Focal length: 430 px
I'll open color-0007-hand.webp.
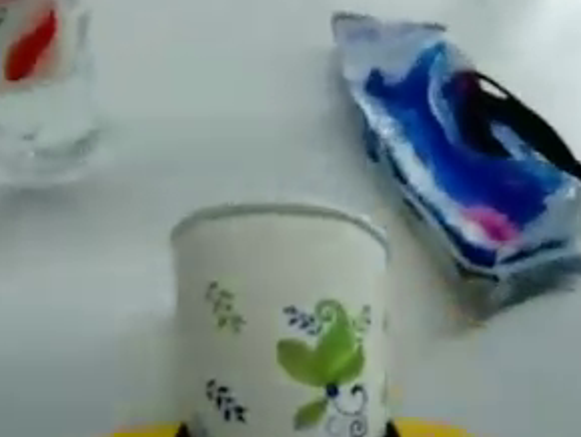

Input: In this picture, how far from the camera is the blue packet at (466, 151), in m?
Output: 0.208 m
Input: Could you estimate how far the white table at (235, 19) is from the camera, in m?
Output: 0.288 m
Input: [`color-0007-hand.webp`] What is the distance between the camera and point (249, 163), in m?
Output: 0.208 m
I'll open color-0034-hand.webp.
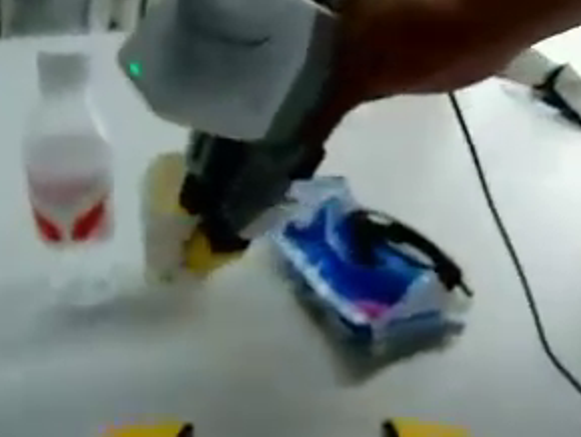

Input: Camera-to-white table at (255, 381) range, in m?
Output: 0.258 m
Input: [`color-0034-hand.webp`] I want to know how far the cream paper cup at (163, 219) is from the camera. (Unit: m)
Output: 0.255 m
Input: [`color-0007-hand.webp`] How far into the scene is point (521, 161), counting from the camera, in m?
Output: 0.192 m
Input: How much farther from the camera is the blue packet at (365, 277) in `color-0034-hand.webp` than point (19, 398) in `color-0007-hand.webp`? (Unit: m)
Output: 0.204 m
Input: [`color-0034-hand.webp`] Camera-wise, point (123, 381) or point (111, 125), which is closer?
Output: point (123, 381)
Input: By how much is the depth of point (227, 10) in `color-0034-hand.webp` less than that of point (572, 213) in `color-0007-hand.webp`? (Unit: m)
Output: 0.055 m
